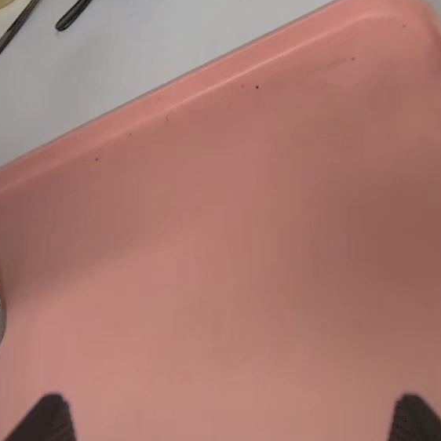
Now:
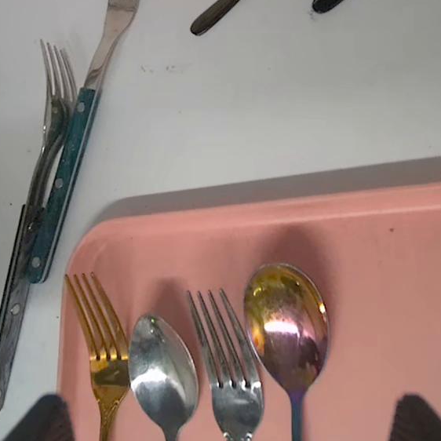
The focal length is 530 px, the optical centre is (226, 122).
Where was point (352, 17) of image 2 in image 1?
[82, 29]
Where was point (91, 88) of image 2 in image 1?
out of view
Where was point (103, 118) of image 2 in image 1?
out of view
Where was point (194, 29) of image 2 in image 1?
out of view
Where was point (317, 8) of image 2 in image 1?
[59, 28]
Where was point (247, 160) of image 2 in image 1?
[9, 146]
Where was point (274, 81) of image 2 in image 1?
[30, 85]
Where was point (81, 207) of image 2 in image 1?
out of view
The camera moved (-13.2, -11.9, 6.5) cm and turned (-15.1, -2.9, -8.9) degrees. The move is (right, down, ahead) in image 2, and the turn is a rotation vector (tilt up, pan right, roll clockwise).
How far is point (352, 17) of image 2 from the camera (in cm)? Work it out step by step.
Match in image 1: (82, 29)
Lens distortion: small, but non-square pixels can throw off triangulation
Estimated depth ≈ 28.0 cm
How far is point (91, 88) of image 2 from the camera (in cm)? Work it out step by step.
Match in image 1: out of view, so can't triangulate
Estimated depth ≈ 33.9 cm
